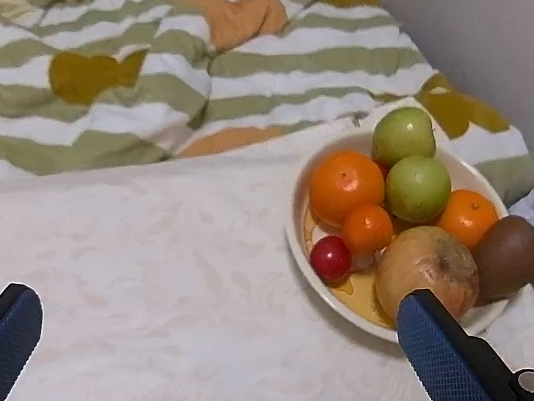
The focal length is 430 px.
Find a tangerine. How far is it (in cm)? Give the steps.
Pixel: (348, 180)
Endpoints: (309, 204), (378, 166)
Size in the image = sqrt((378 - 309)^2 + (204 - 166)^2) = 79 px
Actual size ≈ 5.9 cm
Depth = focal length * actual size / size in the image = 430 * 5.9 / 79 = 32.1 cm
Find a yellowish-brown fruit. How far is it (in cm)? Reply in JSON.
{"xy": [421, 258], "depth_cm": 23.6}
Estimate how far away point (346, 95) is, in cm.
68.4
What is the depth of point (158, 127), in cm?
58.4
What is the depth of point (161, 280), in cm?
29.2
